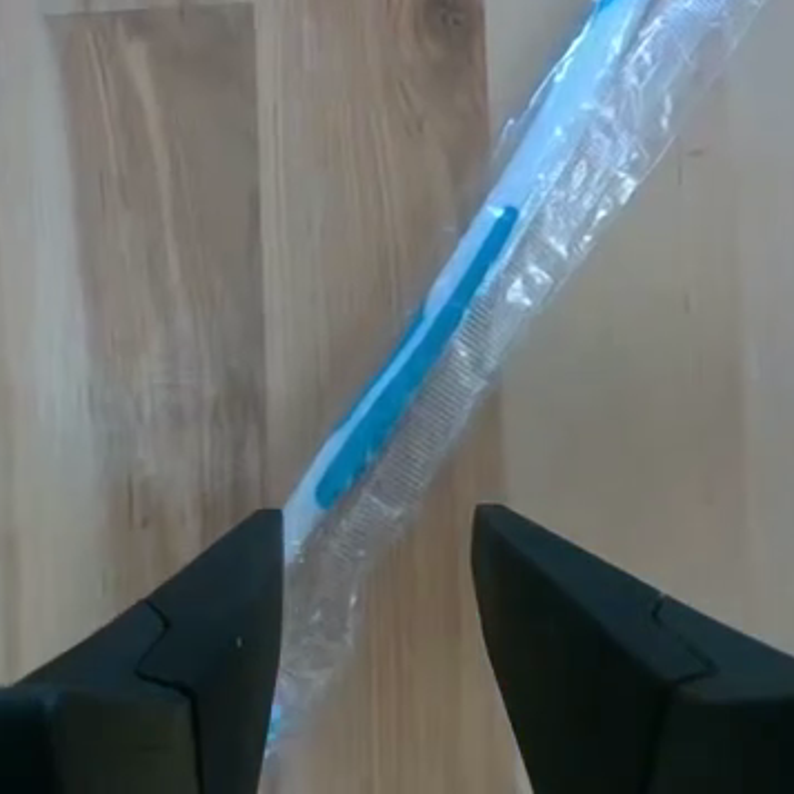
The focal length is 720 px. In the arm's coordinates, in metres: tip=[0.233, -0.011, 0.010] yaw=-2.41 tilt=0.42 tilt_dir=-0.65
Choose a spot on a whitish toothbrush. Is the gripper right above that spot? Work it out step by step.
Whitish toothbrush: at (352, 448)
Going straight down, the gripper lands at: (386, 510)
Offset right in the image ≈ -0.006 m
Offset up in the image ≈ 0.012 m
Image right, in the arm's axes = (cos(yaw), sin(yaw)) = (cos(-2.41), sin(-2.41)) = (-0.744, -0.668)
Image up, in the arm's axes = (-sin(yaw), cos(yaw)) = (0.668, -0.744)
Move = offset right · image right + offset up · image up = -0.006 · (-0.744, -0.668) + 0.012 · (0.668, -0.744) = (0.012, -0.005) m
Target = tip + move = (0.233, -0.011) + (0.012, -0.005) = (0.245, -0.016) m
Distance to move = √(0.012² + (-0.005)²) = 0.013 m
Lined up (within 0.02 m)? 0.013 < 0.02, so yes
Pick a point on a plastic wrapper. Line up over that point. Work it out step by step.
Plastic wrapper: at (590, 136)
Going straight down, the gripper lands at: (386, 510)
Offset right in the image ≈ 0.039 m
Offset up in the image ≈ 0.070 m
Image right, in the arm's axes = (cos(yaw), sin(yaw)) = (cos(-2.41), sin(-2.41)) = (-0.744, -0.668)
Image up, in the arm's axes = (-sin(yaw), cos(yaw)) = (0.668, -0.744)
Move = offset right · image right + offset up · image up = 0.039 · (-0.744, -0.668) + 0.070 · (0.668, -0.744) = (0.018, -0.078) m
Target = tip + move = (0.233, -0.011) + (0.018, -0.078) = (0.251, -0.089) m
Distance to move = √(0.018² + (-0.078)²) = 0.080 m
Lined up before moving (within 0.02 m)? 0.080 ≥ 0.02, so no
